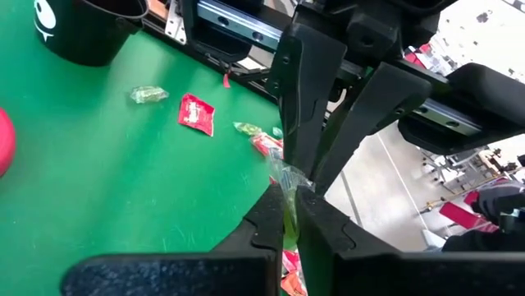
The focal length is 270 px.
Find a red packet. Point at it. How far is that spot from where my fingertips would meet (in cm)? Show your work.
Where the fingertips would meet: at (289, 197), depth ≈ 11.0 cm
Red packet: at (195, 112), depth ≈ 52.5 cm
Ahead = object depth - fingertip depth = 52.5 - 11.0 = 41.5 cm
Right of the fingertips ≈ -14.7 cm
Down from the fingertips ≈ -9.5 cm
Total distance = √(ahead² + right² + down²) = √(41.5² + (-14.7)² + (-9.5)²) = 45.0 cm
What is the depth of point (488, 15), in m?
3.680
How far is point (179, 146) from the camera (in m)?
0.456
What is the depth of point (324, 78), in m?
0.123
